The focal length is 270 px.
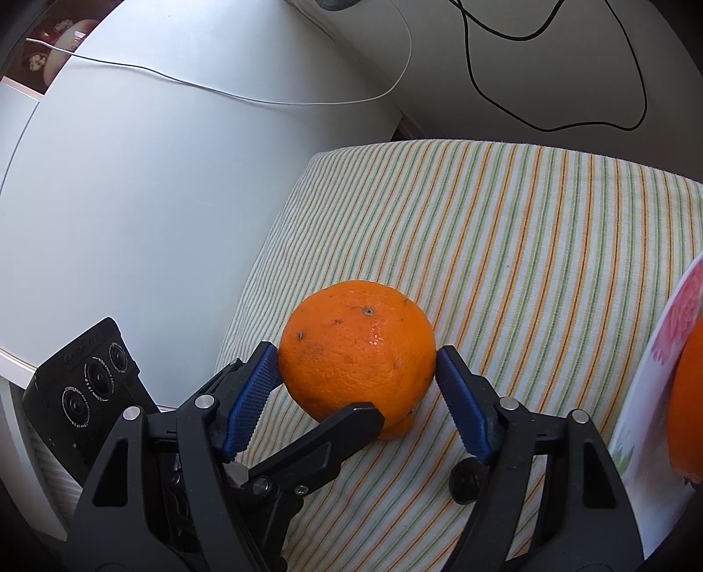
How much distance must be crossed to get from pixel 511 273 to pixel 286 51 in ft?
1.29

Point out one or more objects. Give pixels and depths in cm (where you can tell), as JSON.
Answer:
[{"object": "striped cloth", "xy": [527, 229], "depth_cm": 12.6}, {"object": "white plate", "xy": [650, 396]}]

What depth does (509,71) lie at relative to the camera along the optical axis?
8.93 inches

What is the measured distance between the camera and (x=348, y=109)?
14.53 inches

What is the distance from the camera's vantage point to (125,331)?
244 mm

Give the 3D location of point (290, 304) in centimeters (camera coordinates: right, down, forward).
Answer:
(-5.8, 2.4, 24.7)

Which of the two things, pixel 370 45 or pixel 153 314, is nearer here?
pixel 153 314

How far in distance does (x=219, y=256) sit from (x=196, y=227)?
0.05 m

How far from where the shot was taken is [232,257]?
323 millimetres

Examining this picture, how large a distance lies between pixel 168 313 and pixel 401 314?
1.008 ft

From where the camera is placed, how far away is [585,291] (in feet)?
0.32

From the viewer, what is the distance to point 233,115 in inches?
10.62

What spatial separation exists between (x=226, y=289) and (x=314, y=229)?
0.516ft

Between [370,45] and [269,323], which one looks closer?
[269,323]

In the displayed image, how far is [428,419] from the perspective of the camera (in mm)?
131

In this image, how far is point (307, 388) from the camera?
0.10 metres

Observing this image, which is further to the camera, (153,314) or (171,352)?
(171,352)

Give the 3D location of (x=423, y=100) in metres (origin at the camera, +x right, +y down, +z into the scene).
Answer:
(0.117, -0.296, 0.369)
